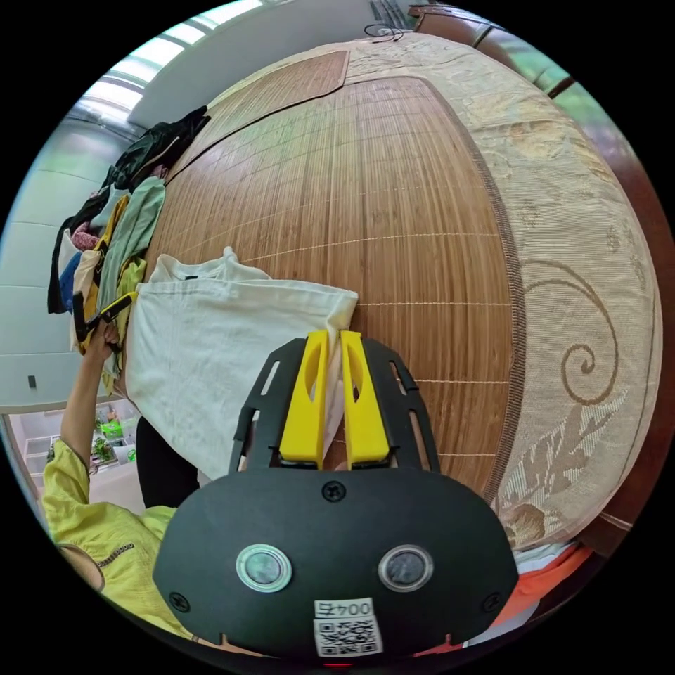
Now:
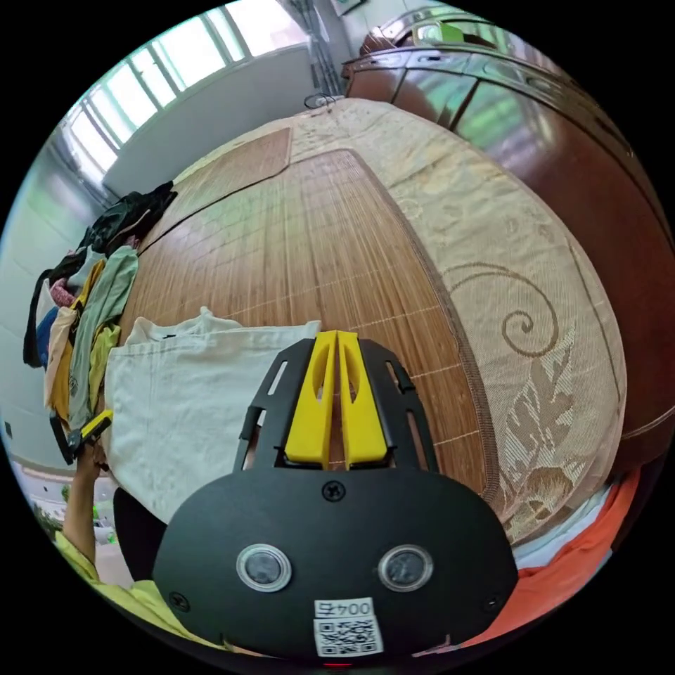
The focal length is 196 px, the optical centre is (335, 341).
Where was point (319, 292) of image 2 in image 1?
[366, 247]
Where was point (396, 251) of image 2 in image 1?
[472, 214]
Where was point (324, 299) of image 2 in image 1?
[370, 258]
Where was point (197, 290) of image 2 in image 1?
[223, 224]
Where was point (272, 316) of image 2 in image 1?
[304, 267]
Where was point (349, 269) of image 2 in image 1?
[409, 224]
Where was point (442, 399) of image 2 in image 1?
[475, 414]
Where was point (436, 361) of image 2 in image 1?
[484, 371]
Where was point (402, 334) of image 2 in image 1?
[457, 327]
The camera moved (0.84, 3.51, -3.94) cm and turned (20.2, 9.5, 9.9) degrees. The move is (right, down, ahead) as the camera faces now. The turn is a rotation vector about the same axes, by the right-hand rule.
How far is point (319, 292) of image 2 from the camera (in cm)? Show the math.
Match in image 1: (366, 247)
Lens distortion: too large to triangulate
Depth ≈ 24.1 cm
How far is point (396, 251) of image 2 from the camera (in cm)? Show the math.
Match in image 1: (472, 214)
Lens distortion: too large to triangulate
Depth ≈ 23.4 cm
